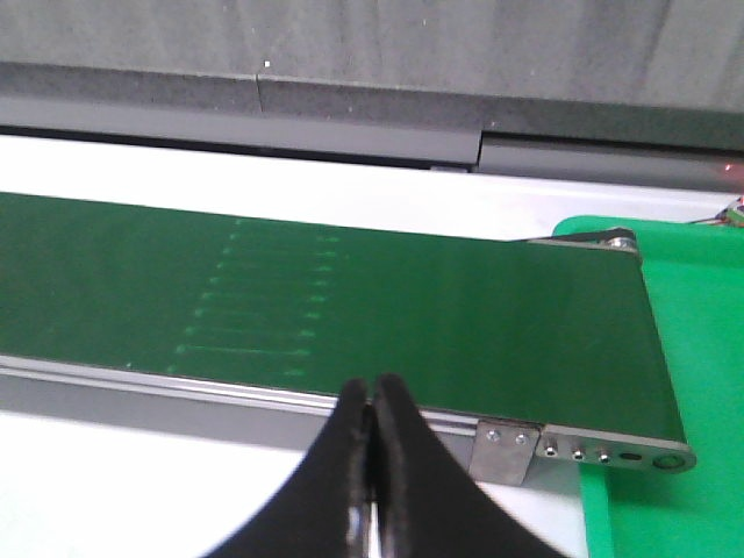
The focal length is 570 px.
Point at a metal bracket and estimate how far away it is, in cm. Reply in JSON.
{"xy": [505, 444], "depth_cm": 32.7}
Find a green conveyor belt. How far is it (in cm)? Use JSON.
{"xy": [515, 330], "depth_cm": 36.0}
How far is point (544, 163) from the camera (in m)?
0.590
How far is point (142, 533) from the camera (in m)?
0.341
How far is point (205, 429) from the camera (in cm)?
39.0
